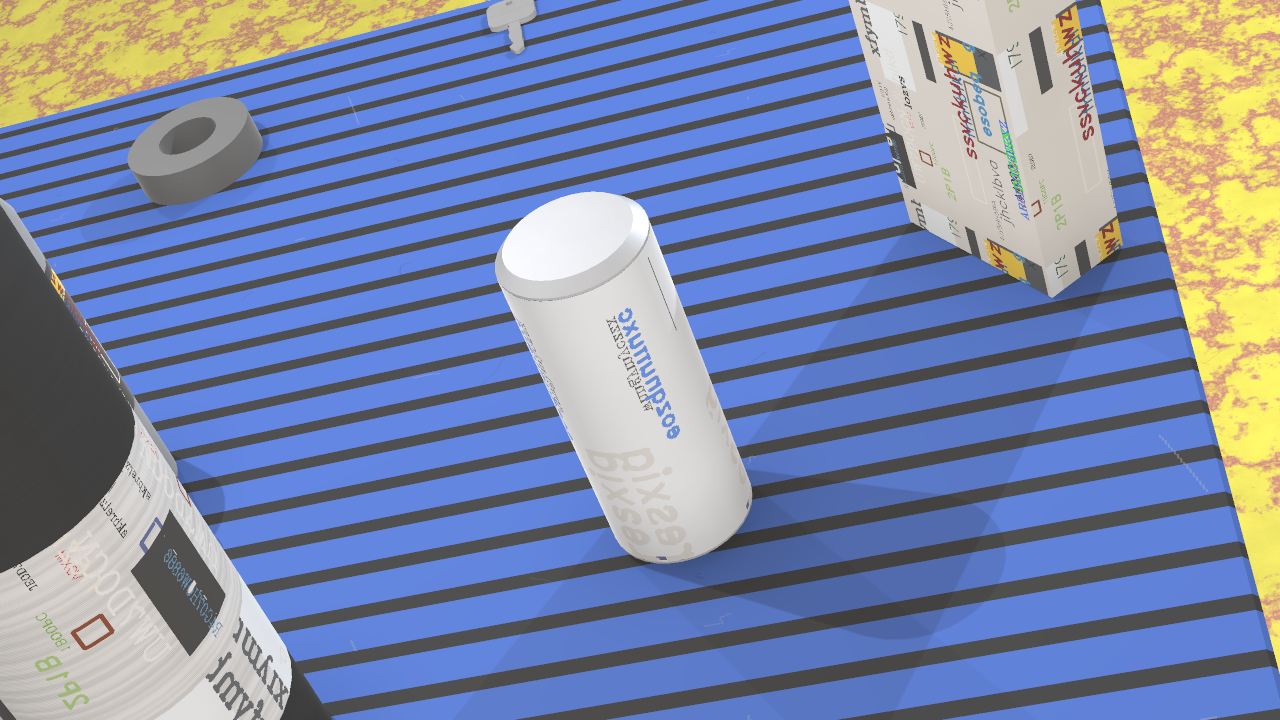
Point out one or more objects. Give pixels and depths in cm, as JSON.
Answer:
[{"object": "key", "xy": [511, 19], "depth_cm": 103.4}]

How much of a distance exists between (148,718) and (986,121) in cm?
35.5

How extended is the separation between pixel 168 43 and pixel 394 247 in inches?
82.44

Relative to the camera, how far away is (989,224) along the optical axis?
750 mm

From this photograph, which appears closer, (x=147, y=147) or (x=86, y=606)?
(x=86, y=606)

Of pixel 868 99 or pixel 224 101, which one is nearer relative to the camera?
pixel 868 99

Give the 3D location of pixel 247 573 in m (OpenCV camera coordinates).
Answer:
(-0.154, 0.084, 0.769)

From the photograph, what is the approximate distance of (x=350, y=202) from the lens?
0.95 m

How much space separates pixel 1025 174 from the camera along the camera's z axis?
706mm

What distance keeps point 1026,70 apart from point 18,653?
385 mm

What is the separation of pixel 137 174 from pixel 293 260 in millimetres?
127

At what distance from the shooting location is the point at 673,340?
2.118ft

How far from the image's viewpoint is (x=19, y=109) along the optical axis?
9.411ft

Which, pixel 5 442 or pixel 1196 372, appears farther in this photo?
pixel 1196 372

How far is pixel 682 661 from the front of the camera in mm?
664

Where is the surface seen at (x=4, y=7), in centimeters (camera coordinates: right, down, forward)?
(-102.9, -57.1, 316.8)

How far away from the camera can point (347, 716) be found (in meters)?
0.69

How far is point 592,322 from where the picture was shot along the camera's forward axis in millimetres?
624
